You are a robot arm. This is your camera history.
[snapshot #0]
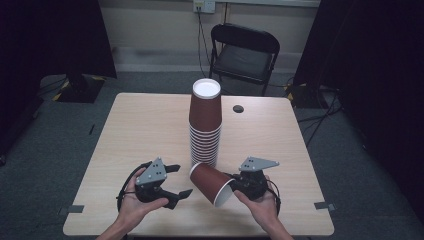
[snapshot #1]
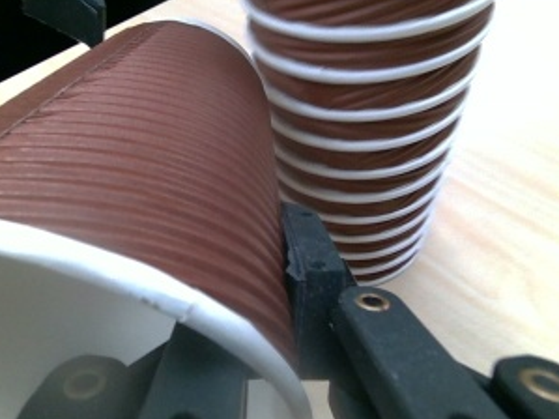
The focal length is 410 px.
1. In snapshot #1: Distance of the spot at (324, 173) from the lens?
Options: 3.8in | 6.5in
6.5in
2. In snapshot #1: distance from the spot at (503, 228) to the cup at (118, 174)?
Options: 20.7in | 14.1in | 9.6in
9.6in
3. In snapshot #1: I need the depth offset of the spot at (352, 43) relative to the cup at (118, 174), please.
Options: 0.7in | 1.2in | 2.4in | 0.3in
2.4in
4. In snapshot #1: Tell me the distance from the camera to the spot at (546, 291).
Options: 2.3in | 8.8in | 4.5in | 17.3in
8.8in
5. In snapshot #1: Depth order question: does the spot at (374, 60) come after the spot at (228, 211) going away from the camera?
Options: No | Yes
Yes
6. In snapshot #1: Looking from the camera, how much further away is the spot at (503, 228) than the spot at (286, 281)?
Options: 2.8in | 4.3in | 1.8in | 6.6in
6.6in
